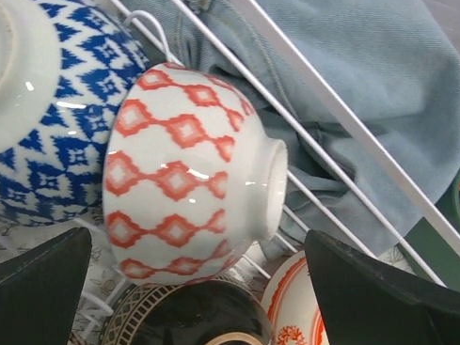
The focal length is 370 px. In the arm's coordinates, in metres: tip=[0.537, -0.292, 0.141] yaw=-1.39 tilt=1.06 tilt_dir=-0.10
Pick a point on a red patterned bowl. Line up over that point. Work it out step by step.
Red patterned bowl: pixel (196, 174)
Spot straight below the gripper: (196, 238)
Gap right in the picture ≈ -0.004 m
Gap up in the picture ≈ 0.025 m
Picture right, in the arm's axes = (cos(yaw), sin(yaw)) = (cos(-1.39), sin(-1.39)) = (0.180, -0.984)
Picture up, in the arm's axes = (-sin(yaw), cos(yaw)) = (0.984, 0.180)
Move = gap right × picture right + gap up × picture up = -0.004 × (0.180, -0.984) + 0.025 × (0.984, 0.180) = (0.024, 0.008) m
New position = tip + move = (0.537, -0.292) + (0.024, 0.008) = (0.561, -0.284) m
Distance to move = √(0.024² + 0.008²) = 0.025 m
Lined up before the move (within 0.02 m)? 0.025 ≥ 0.02, so no
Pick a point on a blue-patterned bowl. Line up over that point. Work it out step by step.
Blue-patterned bowl: pixel (23, 73)
Spot straight below the gripper: (196, 238)
Gap right in the picture ≈ -0.067 m
Gap up in the picture ≈ 0.058 m
Picture right, in the arm's axes = (cos(yaw), sin(yaw)) = (cos(-1.39), sin(-1.39)) = (0.180, -0.984)
Picture up, in the arm's axes = (-sin(yaw), cos(yaw)) = (0.984, 0.180)
Move = gap right × picture right + gap up × picture up = -0.067 × (0.180, -0.984) + 0.058 × (0.984, 0.180) = (0.045, 0.076) m
New position = tip + move = (0.537, -0.292) + (0.045, 0.076) = (0.582, -0.216) m
Distance to move = √(0.045² + 0.076²) = 0.088 m
Lined up before the move (within 0.02 m)? 0.088 ≥ 0.02, so no
